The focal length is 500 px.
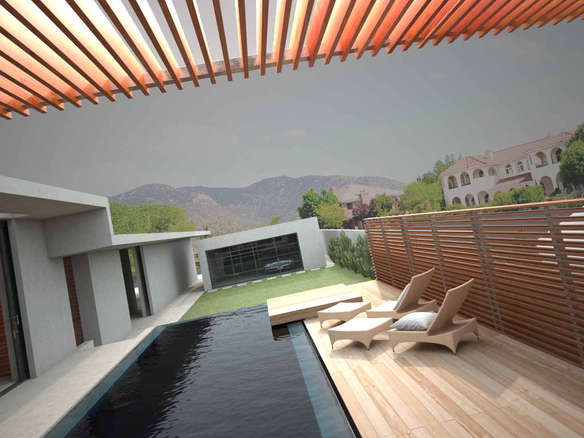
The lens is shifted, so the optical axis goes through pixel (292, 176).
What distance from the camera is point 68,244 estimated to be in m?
11.9

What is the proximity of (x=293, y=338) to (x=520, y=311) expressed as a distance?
4237 millimetres

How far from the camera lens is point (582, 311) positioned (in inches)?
199

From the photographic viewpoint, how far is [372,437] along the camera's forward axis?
461 cm

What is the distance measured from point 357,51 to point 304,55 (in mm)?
369

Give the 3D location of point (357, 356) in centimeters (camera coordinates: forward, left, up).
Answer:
(723, -94, -258)

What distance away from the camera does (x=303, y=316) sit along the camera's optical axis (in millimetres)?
10528

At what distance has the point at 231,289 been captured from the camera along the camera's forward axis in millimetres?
25520

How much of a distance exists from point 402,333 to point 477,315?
1513 millimetres

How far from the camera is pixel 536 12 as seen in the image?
3.24 m

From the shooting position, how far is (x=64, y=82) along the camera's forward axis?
10.0ft

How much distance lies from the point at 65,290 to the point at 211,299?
36.3 ft

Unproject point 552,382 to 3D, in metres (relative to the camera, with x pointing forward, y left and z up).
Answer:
(5.01, -2.59, -2.05)

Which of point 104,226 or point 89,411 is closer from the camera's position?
point 89,411

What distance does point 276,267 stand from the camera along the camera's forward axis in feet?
91.3

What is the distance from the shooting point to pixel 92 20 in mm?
2199

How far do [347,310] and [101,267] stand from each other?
30.7ft

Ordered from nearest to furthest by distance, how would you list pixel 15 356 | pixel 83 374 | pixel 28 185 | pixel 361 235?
pixel 28 185, pixel 83 374, pixel 15 356, pixel 361 235

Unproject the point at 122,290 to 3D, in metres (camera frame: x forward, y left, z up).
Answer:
(17.28, 5.82, -3.88)

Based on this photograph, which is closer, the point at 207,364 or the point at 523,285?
the point at 523,285

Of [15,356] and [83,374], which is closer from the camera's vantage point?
[83,374]

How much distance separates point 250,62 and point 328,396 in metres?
4.27

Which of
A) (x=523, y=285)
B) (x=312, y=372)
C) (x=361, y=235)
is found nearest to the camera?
(x=523, y=285)
